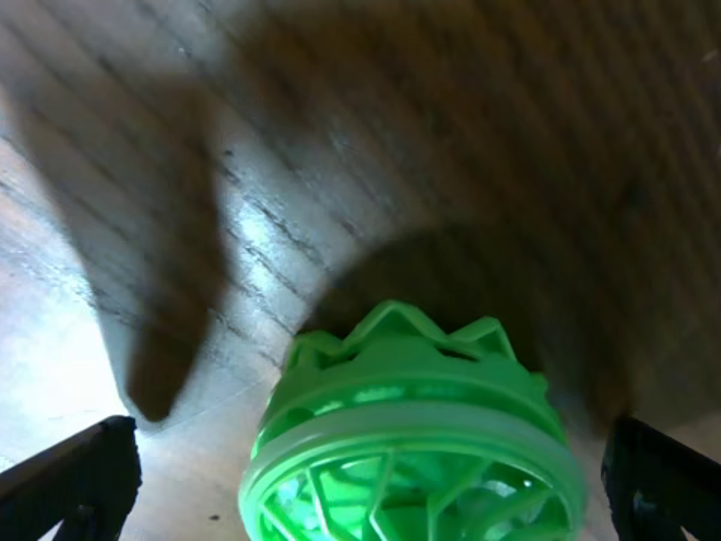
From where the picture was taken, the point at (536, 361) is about 8.4 cm away.
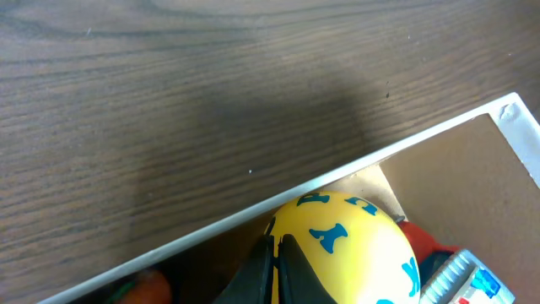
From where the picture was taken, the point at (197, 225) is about 16.7 cm away.
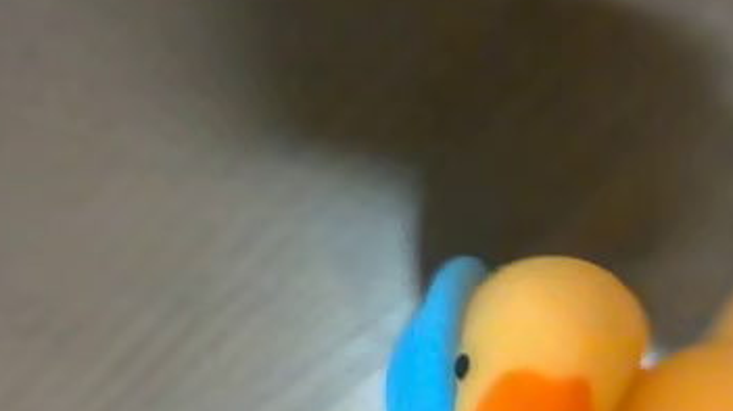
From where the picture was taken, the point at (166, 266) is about 14.9 cm away.
